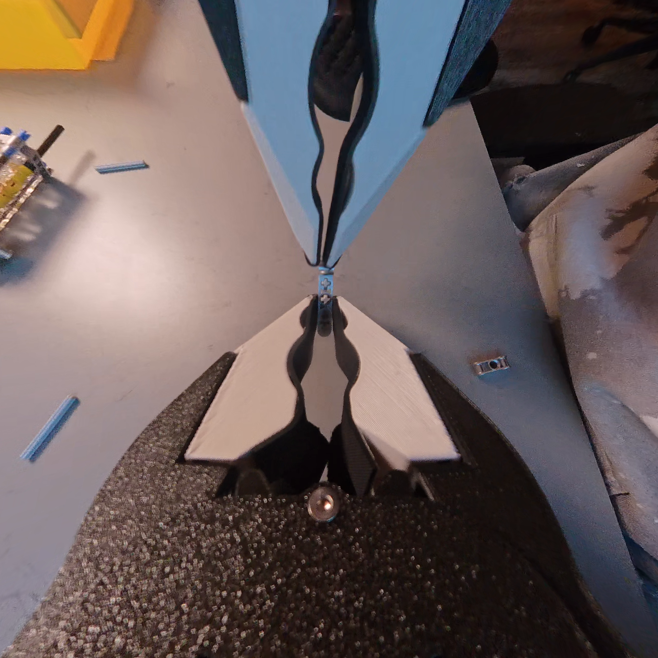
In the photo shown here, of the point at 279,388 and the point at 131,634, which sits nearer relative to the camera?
the point at 131,634

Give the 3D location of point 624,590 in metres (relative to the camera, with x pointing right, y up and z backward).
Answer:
(0.154, -0.137, -0.144)

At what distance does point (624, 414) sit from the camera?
0.14 m

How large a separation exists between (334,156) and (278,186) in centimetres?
16.6

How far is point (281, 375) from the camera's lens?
87 millimetres

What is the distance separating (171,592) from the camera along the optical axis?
41 mm

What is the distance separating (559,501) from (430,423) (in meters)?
0.15

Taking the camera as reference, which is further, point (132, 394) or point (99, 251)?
point (99, 251)

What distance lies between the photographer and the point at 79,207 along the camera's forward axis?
22.0cm

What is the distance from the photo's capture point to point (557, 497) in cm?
15.8

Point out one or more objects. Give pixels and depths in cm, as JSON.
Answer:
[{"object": "counter", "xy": [178, 284], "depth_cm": 20.0}]

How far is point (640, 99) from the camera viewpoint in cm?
121.2

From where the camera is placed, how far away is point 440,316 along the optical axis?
19.3 cm

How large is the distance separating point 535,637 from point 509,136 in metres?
0.40

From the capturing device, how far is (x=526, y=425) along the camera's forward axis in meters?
0.17

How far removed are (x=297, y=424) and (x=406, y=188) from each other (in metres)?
0.22

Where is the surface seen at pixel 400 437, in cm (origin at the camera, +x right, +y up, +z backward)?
(1.8, -2.7, -6.9)
